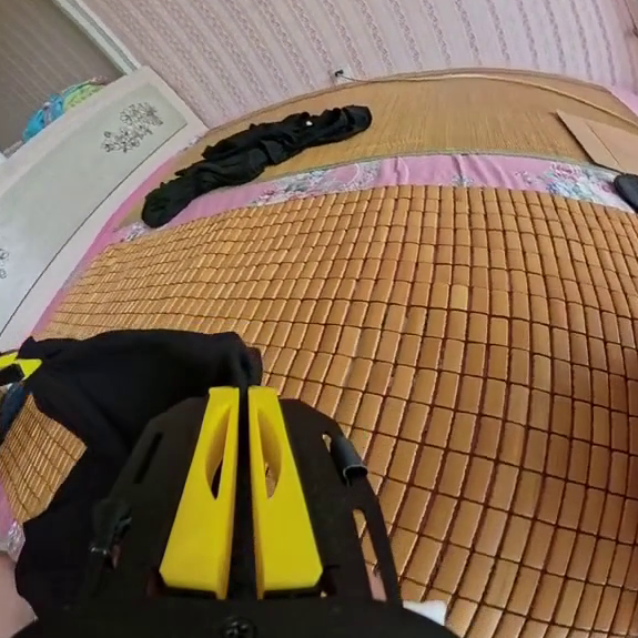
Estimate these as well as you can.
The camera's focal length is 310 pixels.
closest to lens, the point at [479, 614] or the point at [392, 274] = point at [479, 614]
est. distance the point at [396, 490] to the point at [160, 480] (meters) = 0.228
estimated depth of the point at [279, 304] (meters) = 0.420
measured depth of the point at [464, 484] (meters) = 0.223
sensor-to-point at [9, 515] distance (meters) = 0.337
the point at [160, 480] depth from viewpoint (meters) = 0.064
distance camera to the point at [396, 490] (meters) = 0.236
